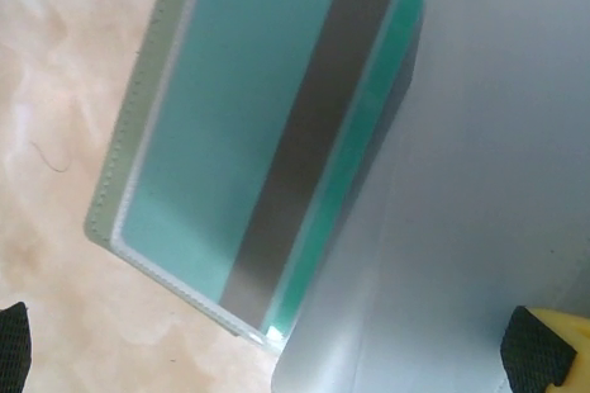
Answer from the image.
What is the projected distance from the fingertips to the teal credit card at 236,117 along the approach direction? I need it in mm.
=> roughly 45 mm
